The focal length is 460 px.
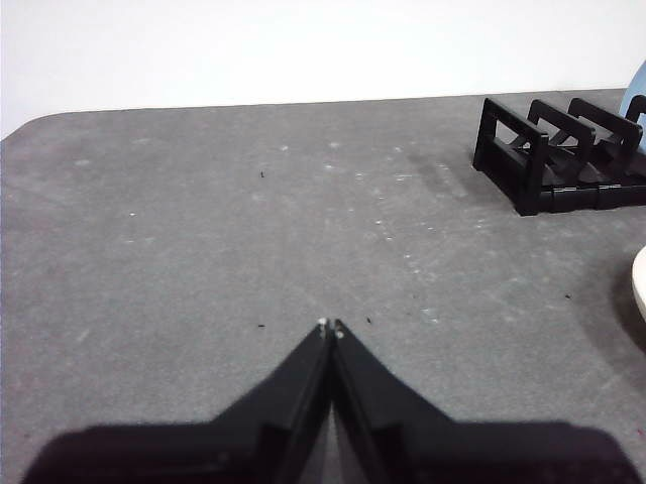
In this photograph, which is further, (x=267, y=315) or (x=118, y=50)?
(x=118, y=50)

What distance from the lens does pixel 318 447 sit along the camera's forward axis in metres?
0.105

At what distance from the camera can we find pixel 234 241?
0.392 metres

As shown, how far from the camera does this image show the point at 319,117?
66.8 cm

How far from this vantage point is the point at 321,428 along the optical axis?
11.1 centimetres

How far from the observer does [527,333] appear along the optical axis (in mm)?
300

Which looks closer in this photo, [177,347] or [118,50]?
[177,347]

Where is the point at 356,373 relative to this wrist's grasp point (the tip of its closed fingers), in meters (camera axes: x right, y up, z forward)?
(0.006, -0.001, -0.037)

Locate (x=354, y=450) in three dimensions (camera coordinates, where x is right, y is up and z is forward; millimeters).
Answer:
(5, -40, 89)

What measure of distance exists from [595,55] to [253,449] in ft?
2.981

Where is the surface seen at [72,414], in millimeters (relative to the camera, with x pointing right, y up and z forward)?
(-139, -93, 249)

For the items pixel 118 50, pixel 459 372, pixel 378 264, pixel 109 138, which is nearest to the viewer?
pixel 459 372

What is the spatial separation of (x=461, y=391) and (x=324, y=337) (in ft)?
0.573

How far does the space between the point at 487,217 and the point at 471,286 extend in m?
0.110

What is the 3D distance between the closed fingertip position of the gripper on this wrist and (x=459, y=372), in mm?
168

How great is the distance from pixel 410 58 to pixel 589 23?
296mm

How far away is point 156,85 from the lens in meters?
0.686

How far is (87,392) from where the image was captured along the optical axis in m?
0.261

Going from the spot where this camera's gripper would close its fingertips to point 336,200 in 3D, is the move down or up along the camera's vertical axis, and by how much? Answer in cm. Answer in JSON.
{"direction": "up", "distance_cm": 6.9}

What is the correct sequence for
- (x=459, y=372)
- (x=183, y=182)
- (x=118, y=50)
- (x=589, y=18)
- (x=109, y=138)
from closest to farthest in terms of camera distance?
(x=459, y=372), (x=183, y=182), (x=109, y=138), (x=118, y=50), (x=589, y=18)

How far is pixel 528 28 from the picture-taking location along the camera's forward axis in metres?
0.724

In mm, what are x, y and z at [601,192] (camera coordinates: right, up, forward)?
(253, 47, 430)

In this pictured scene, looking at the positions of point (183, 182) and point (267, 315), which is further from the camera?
point (183, 182)

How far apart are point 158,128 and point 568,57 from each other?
0.659m

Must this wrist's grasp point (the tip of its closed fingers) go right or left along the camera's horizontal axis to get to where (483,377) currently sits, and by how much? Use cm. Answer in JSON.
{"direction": "right", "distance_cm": 9.0}

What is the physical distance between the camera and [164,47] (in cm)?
66.1

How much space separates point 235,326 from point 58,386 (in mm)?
105
